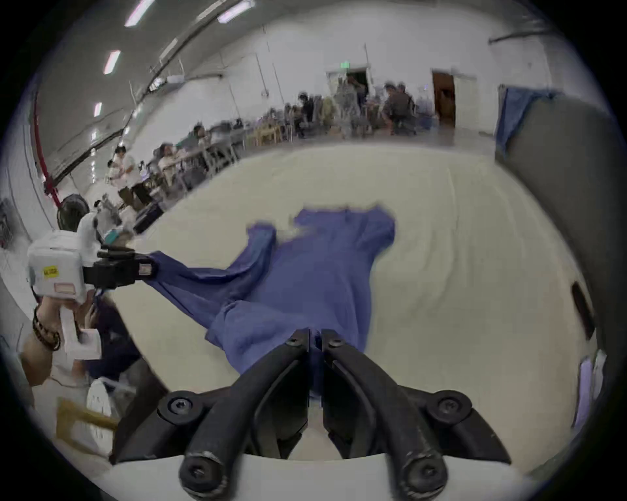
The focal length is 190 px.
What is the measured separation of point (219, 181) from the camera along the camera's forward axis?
1067mm

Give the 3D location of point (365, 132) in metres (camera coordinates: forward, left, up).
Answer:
(3.395, -1.134, 2.548)

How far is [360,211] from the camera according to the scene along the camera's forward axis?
1.561 feet

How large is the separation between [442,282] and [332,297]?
20.7cm

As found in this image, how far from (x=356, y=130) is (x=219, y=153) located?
2.992 m

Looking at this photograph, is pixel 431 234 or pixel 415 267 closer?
pixel 415 267

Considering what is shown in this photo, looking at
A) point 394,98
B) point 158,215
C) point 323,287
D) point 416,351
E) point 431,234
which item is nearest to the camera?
point 416,351

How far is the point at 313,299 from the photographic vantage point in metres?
0.299

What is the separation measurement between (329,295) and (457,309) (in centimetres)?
22.3

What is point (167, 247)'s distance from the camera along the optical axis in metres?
0.600

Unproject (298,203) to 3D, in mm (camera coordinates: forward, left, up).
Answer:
(594, 48, 154)

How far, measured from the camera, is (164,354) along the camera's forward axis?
28.2 cm

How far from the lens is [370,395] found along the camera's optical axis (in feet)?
0.223

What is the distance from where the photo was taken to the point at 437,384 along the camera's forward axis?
172 mm

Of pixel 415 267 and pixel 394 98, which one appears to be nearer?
pixel 415 267

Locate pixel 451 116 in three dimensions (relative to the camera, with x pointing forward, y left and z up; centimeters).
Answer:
(396.6, -463.6, 450.8)

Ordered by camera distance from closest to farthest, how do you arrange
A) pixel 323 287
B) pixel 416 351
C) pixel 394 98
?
pixel 416 351
pixel 323 287
pixel 394 98

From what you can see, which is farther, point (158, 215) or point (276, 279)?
point (158, 215)

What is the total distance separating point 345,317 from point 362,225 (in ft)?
0.768

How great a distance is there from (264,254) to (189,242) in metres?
0.383

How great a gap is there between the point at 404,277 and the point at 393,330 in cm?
10.8

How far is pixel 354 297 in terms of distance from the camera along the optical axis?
0.289 m

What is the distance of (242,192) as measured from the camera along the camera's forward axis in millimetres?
799
